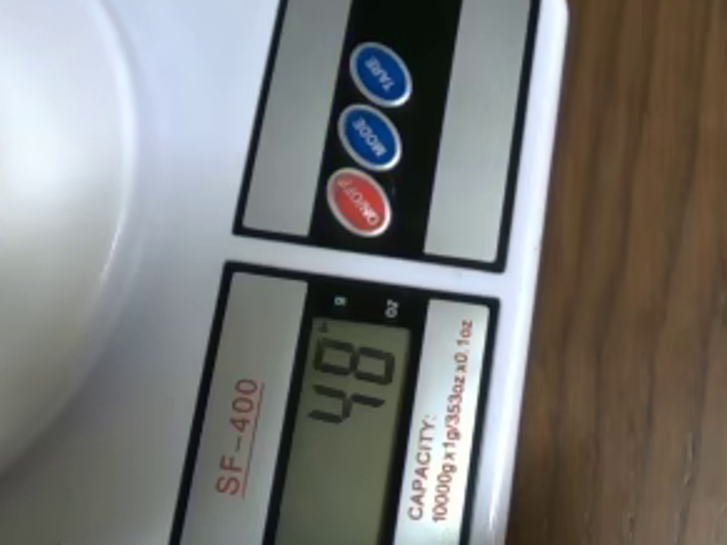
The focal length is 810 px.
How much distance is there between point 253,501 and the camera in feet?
0.516

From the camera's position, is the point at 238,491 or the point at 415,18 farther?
the point at 415,18

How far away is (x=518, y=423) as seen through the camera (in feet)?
0.557

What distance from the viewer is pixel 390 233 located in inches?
6.63

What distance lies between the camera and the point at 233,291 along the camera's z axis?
16.8 centimetres

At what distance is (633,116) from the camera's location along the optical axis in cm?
18.3

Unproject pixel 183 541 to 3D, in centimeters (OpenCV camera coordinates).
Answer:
(-3.3, 5.1, 15.7)

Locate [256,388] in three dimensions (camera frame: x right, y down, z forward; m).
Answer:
(-0.020, 0.023, 0.163)

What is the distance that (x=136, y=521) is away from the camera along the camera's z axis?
0.159 metres

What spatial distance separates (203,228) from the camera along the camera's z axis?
0.566 feet

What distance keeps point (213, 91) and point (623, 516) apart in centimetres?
12.4

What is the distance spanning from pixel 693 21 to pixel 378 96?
0.078 metres

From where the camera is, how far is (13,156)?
16.8cm

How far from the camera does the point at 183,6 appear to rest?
0.615 ft

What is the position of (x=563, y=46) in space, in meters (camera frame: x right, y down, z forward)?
(0.044, -0.050, 0.177)

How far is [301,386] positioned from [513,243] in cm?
5.1

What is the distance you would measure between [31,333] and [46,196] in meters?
0.027

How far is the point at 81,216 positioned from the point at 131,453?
0.153ft

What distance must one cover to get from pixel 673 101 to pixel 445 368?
8.3cm

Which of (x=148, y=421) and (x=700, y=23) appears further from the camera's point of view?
(x=700, y=23)

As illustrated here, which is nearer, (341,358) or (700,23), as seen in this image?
(341,358)
